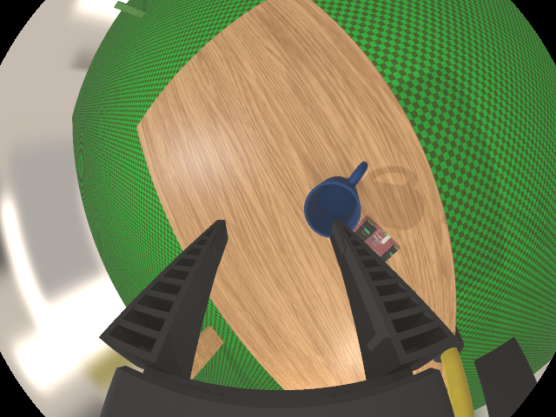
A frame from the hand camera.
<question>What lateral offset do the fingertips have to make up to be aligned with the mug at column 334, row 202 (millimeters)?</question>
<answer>90 mm to the right.</answer>
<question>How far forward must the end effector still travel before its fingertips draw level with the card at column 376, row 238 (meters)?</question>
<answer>The card at column 376, row 238 is 0.123 m ahead.</answer>
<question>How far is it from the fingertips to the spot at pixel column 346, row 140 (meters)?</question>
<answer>roughly 0.215 m</answer>
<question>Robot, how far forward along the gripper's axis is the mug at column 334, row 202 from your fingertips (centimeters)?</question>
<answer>15.9 cm along the approach axis.</answer>
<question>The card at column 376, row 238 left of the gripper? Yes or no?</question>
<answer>no</answer>
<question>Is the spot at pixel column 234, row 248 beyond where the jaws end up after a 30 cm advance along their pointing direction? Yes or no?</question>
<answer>no</answer>
